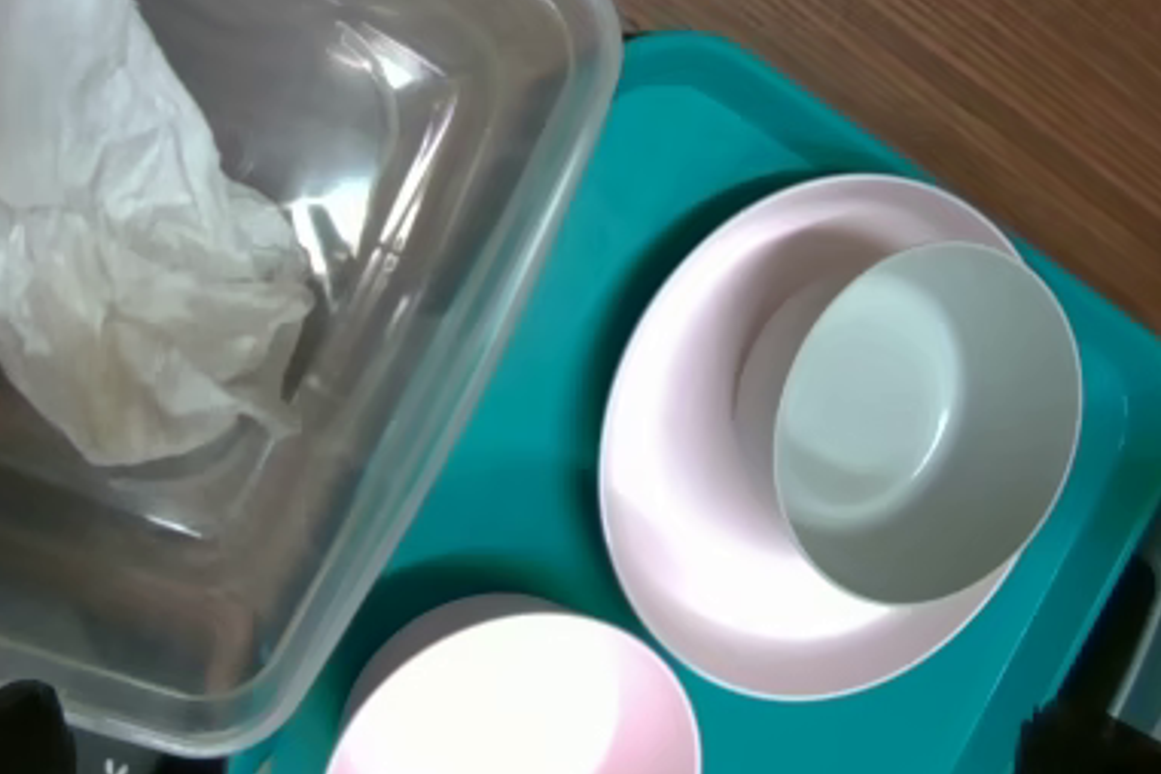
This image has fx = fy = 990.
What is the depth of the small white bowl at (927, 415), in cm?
33.9
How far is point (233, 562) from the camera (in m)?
0.302
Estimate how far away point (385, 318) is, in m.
0.304
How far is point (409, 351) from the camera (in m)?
0.298
